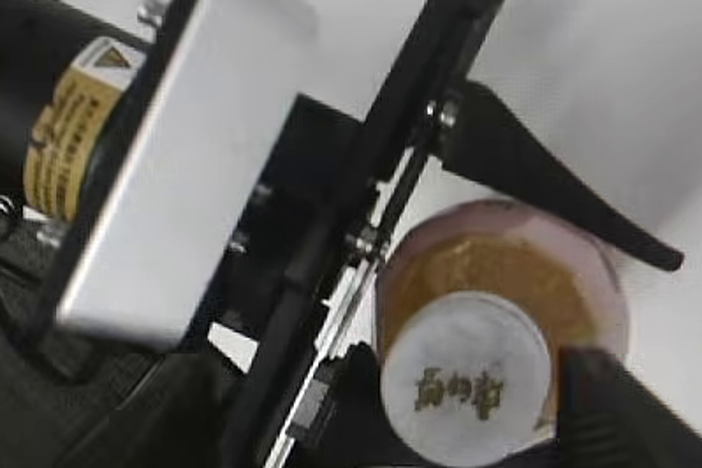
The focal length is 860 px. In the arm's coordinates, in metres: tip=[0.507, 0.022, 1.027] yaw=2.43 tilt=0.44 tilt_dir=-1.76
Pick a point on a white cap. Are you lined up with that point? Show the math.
White cap: pixel (467, 366)
Spot straight below the gripper: (426, 371)
Gap right in the picture ≈ 0.007 m
Gap up in the picture ≈ 0.001 m
Picture right, in the arm's axes = (cos(yaw), sin(yaw)) = (cos(2.43), sin(2.43)) = (-0.757, 0.653)
Picture up, in the arm's axes = (-sin(yaw), cos(yaw)) = (-0.653, -0.757)
Move = gap right · picture right + gap up · picture up = 0.007 · (-0.757, 0.653) + 0.001 · (-0.653, -0.757) = (-0.006, 0.004) m
New position = tip + move = (0.507, 0.022) + (-0.006, 0.004) = (0.501, 0.026) m
Length of the move = √((-0.006)² + 0.004²) = 0.007 m
Lined up (within 0.02 m)? 0.007 < 0.02, so yes
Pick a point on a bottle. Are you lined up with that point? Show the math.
Bottle: pixel (479, 402)
Spot straight below the gripper: (426, 371)
Gap right in the picture ≈ 0.010 m
Gap up in the picture ≈ -0.005 m
Picture right, in the arm's axes = (cos(yaw), sin(yaw)) = (cos(2.43), sin(2.43)) = (-0.757, 0.653)
Picture up, in the arm's axes = (-sin(yaw), cos(yaw)) = (-0.653, -0.757)
Move = gap right · picture right + gap up · picture up = 0.010 · (-0.757, 0.653) + (-0.005) · (-0.653, -0.757) = (-0.004, 0.010) m
New position = tip + move = (0.507, 0.022) + (-0.004, 0.010) = (0.503, 0.032) m
Length of the move = √((-0.004)² + 0.010²) = 0.011 m
Lined up (within 0.02 m)? 0.011 < 0.02, so yes
